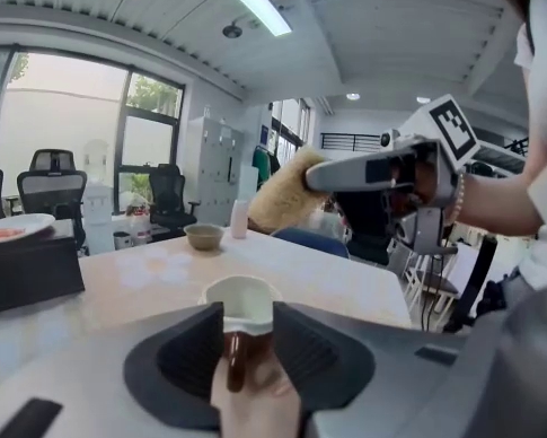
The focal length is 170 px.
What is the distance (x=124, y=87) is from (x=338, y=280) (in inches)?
120.04

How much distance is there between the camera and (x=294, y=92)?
100.03 inches

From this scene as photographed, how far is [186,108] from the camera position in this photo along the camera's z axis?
217.4 centimetres

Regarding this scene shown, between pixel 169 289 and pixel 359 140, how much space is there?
576.3 centimetres

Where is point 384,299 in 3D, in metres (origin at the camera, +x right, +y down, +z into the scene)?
(0.233, 0.164, 0.310)

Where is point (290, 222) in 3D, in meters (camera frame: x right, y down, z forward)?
(0.017, 0.004, 0.170)

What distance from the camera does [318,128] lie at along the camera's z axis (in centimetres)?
515.3

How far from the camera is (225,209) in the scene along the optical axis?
2710mm

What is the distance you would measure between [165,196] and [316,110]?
521.2 centimetres

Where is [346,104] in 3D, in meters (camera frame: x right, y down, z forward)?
(2.353, -3.499, 4.580)

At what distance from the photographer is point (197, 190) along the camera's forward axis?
2.189 m

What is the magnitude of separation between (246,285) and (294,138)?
5.525 meters

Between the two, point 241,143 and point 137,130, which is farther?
point 241,143

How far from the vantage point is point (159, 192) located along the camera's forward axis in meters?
1.955

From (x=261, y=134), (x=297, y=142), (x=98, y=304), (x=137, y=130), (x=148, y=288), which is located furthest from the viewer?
(x=297, y=142)

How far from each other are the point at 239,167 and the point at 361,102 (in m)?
4.393

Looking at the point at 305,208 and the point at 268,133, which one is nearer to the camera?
the point at 305,208

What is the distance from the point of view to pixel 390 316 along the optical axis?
258 millimetres

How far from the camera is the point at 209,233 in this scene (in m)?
0.477

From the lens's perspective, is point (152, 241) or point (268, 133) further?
point (268, 133)

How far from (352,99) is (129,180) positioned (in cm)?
600.7

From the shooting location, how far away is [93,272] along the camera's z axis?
0.684 feet

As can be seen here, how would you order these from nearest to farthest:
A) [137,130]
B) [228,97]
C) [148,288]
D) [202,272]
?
1. [148,288]
2. [202,272]
3. [137,130]
4. [228,97]
